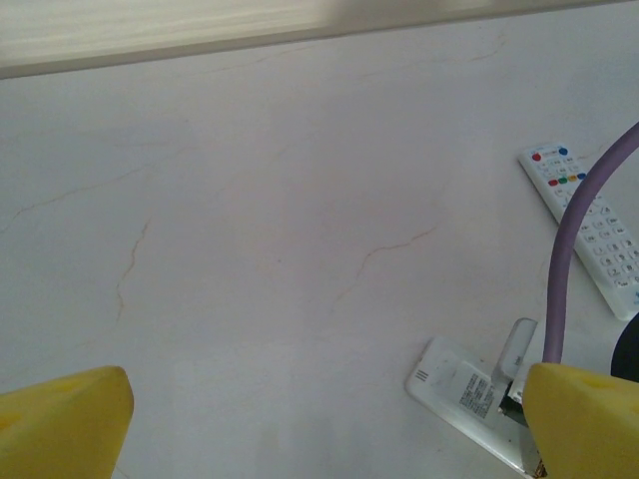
Looking at this photo, what's the depth of pixel (69, 438), in cm? Spell it out.
Seven centimetres
Work out how far pixel (76, 452) is from the camera's viewpoint. I need it in cm. Spell it out.
Eight centimetres
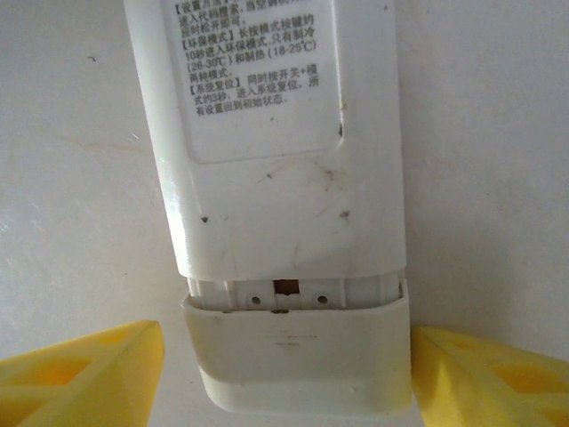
Looking at this photo, what's the depth of pixel (190, 195), in cm? Spell it out.
Eight centimetres
Work out how far pixel (529, 131) is from the camera's viewpoint. I need it in cm. Spell it out.
Seven centimetres
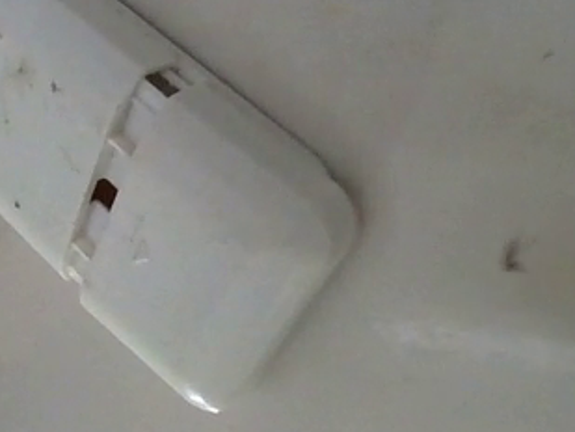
Looking at this photo, what's the depth of pixel (549, 97), in cm? Spell it out.
Ten centimetres
Work out how far pixel (521, 162) is from the camera's viewpoint. I need it in cm. Spell it out.
Ten centimetres
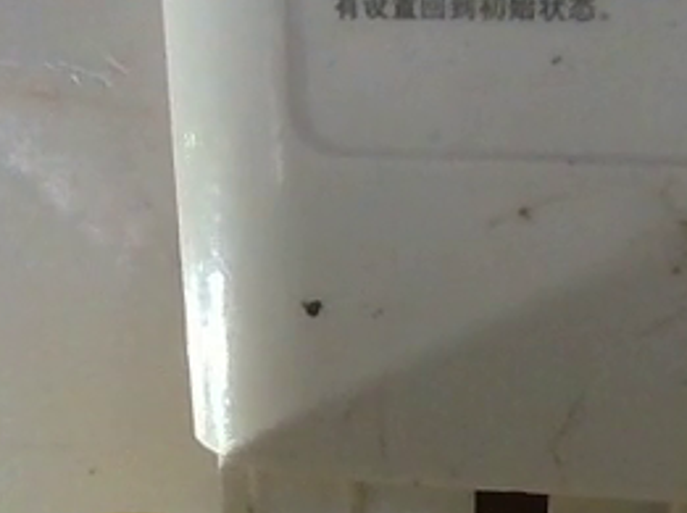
Looking at this photo, what's the depth of the remote control at pixel (511, 96), in cm? Spell it out.
Seven centimetres
Work out how far pixel (130, 251) is from the camera's viewpoint. I need it in cm. Spell it out.
Ten centimetres
